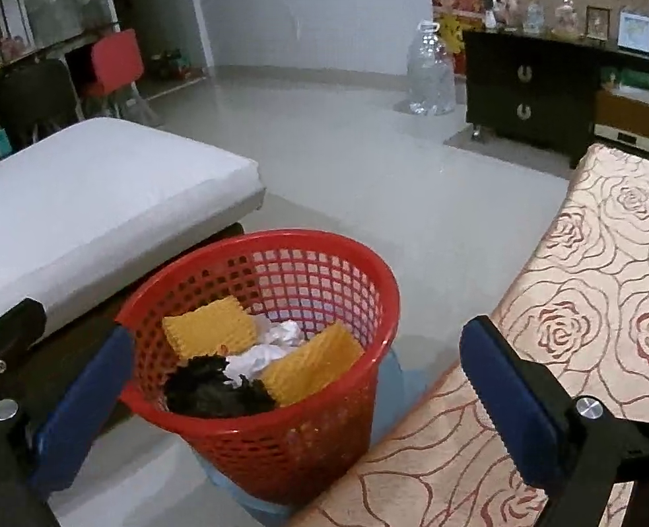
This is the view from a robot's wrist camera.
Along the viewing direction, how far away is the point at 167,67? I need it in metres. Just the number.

3.635

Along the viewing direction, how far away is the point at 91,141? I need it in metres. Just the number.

0.787

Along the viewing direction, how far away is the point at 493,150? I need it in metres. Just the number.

1.396

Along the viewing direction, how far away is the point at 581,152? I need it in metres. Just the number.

1.168

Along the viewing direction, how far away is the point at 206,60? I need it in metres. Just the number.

3.339

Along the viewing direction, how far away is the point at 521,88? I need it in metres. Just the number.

1.194

